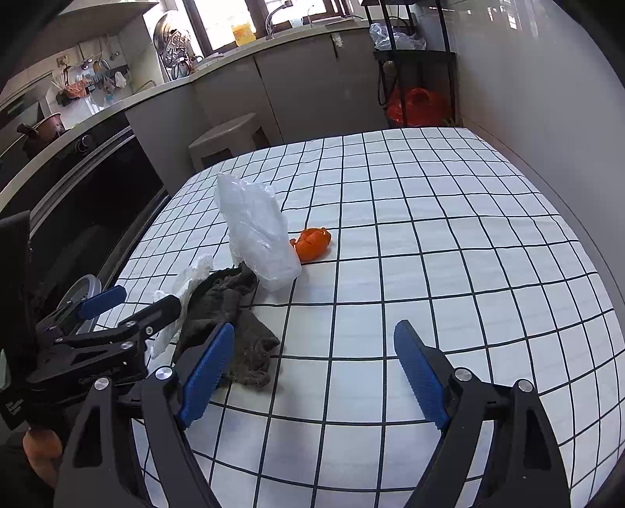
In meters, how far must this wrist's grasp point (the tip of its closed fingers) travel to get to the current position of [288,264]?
0.069

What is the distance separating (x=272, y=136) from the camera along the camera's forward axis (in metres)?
1.068

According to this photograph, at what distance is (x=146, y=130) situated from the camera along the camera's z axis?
2.063ft

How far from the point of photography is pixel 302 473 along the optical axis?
112 millimetres

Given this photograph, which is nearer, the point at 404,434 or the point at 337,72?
the point at 404,434

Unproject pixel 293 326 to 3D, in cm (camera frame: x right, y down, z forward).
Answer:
(-1.7, 4.8, 19.0)

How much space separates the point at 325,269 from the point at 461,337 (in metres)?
0.132

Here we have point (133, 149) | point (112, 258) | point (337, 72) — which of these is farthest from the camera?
point (337, 72)

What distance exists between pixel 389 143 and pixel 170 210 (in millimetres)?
452

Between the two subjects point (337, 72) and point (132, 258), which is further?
point (337, 72)

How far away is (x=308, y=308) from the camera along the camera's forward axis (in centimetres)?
19.8

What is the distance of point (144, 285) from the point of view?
28.7 cm

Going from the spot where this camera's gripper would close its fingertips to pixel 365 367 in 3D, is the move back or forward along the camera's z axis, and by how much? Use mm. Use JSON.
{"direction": "forward", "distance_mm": 24}

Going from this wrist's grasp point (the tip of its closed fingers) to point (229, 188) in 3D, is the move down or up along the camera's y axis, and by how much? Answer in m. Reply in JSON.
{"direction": "up", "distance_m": 0.087}

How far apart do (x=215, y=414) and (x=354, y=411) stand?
106 mm

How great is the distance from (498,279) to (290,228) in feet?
0.739

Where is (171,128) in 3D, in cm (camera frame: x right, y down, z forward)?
(-60.2, -58.2, 76.1)

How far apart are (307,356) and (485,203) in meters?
0.257

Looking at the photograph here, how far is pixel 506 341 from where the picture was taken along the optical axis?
12.9 cm

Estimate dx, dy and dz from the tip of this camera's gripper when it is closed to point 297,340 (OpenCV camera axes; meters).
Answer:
(-0.014, 0.021, 0.051)

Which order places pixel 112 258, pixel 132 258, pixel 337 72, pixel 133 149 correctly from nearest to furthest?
pixel 132 258, pixel 112 258, pixel 133 149, pixel 337 72

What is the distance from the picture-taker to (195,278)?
195 millimetres

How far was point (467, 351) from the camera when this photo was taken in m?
0.138

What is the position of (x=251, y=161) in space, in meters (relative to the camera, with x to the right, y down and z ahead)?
(-0.129, -0.216, 0.451)

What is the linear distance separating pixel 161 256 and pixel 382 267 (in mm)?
323

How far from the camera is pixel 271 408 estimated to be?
0.485 feet

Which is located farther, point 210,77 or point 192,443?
point 210,77
